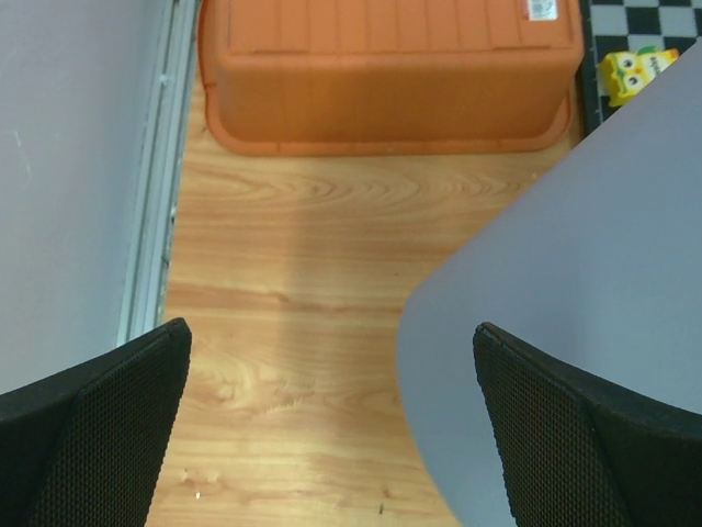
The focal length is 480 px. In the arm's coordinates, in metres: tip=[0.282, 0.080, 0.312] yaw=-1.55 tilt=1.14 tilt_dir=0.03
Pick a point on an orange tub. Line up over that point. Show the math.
Orange tub: pixel (341, 77)
Going straight down, the gripper lands at: (340, 375)
Gap right in the image ≈ -0.002 m
Gap up in the image ≈ 0.245 m
Image right, in the arm's axes = (cos(yaw), sin(yaw)) = (cos(-1.55), sin(-1.55)) = (0.021, -1.000)
Image up, in the arm's axes = (-sin(yaw), cos(yaw)) = (1.000, 0.021)
Move = gap right × image right + gap up × image up = -0.002 × (0.021, -1.000) + 0.245 × (1.000, 0.021) = (0.245, 0.007) m
Target = tip + move = (0.282, 0.080) + (0.245, 0.007) = (0.527, 0.087) m
Distance to move = √(0.245² + 0.007²) = 0.245 m
Lined up to begin with (within 0.02 m)? 0.245 ≥ 0.02, so no
